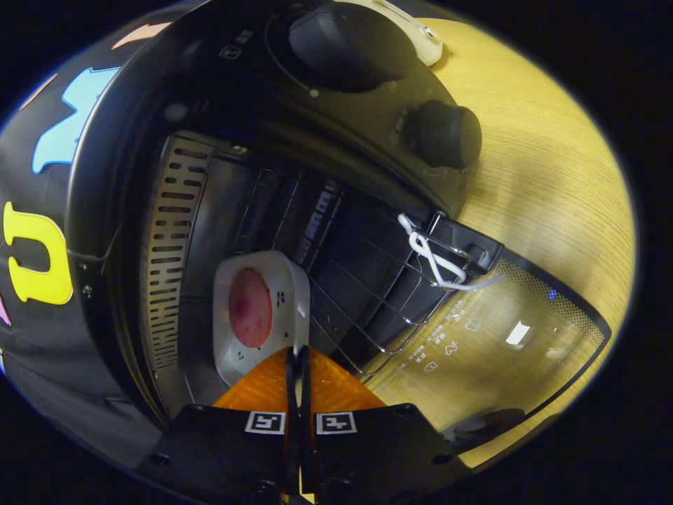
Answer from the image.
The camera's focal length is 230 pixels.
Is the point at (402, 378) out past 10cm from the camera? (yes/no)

yes

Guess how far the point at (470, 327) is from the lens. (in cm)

13.0cm

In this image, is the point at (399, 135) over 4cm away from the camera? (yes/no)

yes

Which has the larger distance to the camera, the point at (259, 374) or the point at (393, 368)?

the point at (393, 368)

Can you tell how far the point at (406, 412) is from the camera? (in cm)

6.0cm

